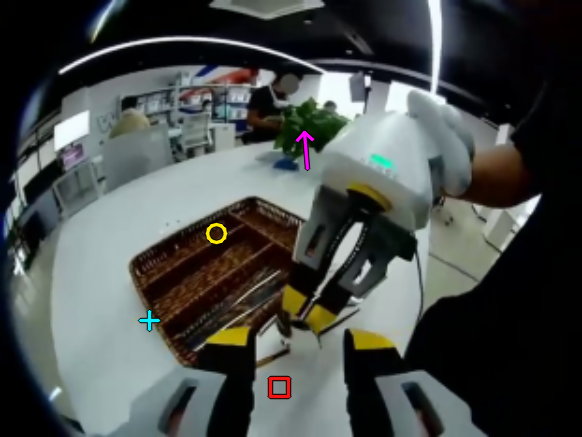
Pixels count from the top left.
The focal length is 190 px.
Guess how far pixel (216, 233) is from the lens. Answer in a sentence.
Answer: I'd estimate 416 mm.
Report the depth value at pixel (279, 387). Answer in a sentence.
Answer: It's 200 mm away.
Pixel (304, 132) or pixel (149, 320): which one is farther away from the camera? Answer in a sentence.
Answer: Pixel (304, 132) sits farther back.
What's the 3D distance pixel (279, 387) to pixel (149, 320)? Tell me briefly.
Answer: Roughly 241 mm in a straight line.
